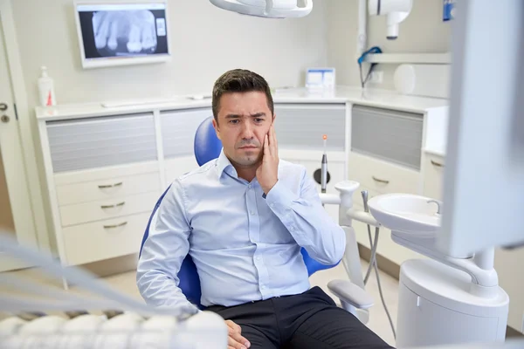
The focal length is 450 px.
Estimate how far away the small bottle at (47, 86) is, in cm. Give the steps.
Endpoints: (43, 66), (48, 106)
True span ≈ 26.1 cm
Span in pixels = sqrt((48 - 43)^2 + (106 - 66)^2) = 40 px
Depth = focal length * true span / span in pixels = 450 * 26.1 / 40 = 293.6 cm
